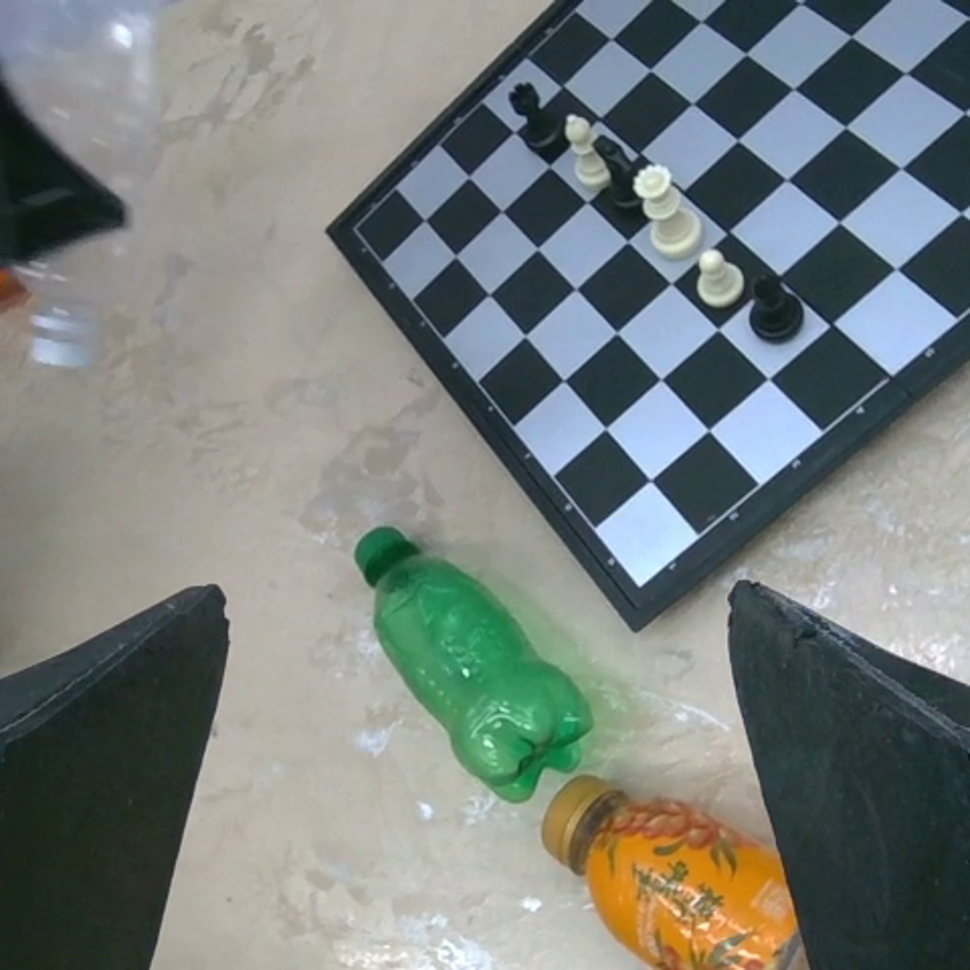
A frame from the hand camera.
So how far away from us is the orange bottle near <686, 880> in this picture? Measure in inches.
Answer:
about 12.8 in
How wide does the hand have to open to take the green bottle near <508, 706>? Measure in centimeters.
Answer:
about 5.7 cm
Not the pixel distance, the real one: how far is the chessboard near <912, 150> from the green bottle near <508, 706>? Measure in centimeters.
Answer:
about 31.0 cm
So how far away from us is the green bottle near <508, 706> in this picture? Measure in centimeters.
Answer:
about 36.9 cm
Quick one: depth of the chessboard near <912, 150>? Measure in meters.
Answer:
about 0.398 m
